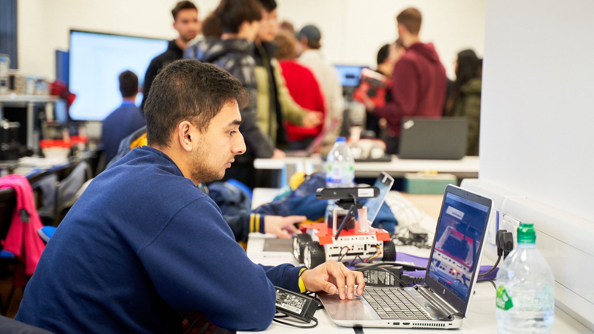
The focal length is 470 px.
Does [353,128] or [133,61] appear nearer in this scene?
[353,128]

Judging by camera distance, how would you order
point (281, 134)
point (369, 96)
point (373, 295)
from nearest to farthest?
point (373, 295), point (281, 134), point (369, 96)

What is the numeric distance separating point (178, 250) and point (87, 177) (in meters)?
2.89

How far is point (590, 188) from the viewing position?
3.69ft

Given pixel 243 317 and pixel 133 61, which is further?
pixel 133 61

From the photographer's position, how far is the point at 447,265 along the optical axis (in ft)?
3.82

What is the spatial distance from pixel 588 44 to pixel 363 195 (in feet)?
2.39

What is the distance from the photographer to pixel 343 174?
8.16 feet

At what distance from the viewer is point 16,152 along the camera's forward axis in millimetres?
3371

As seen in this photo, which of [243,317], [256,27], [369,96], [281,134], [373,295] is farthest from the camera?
[369,96]

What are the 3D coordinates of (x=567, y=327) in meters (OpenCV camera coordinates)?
(0.62, 0.37, 1.09)

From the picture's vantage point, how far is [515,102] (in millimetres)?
1484

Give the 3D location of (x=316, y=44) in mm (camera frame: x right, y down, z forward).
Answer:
(169, -1091, 4211)

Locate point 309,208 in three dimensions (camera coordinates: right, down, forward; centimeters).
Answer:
(5, 18, 203)

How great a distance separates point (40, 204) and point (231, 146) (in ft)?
9.19

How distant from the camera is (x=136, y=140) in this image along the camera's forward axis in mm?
1847

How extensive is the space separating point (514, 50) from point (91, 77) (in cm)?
458

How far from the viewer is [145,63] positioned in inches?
213

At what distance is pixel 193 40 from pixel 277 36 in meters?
0.93

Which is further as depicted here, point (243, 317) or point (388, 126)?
point (388, 126)

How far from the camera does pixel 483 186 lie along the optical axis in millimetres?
1629

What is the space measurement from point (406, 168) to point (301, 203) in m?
1.20

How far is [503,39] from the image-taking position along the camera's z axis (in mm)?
1571
